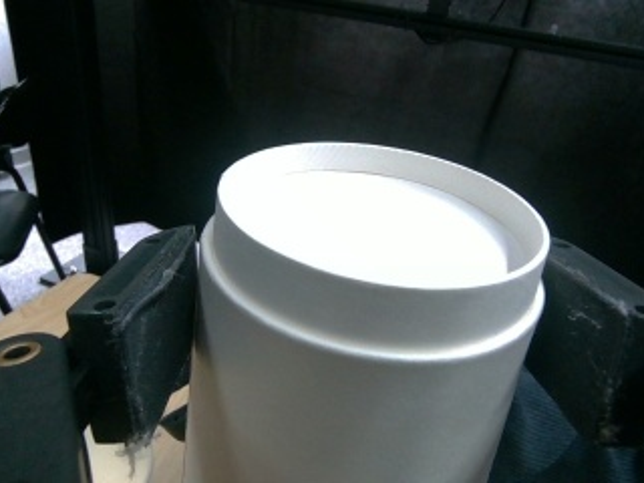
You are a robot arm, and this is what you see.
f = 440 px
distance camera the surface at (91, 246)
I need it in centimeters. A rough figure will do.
Approx. 152 centimeters
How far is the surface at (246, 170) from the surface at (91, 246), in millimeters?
Approx. 1633 millimeters
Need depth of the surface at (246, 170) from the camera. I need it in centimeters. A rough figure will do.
Approx. 9 centimeters
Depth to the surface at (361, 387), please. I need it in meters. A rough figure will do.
Approx. 0.07 meters
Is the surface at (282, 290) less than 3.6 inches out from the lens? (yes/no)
Yes
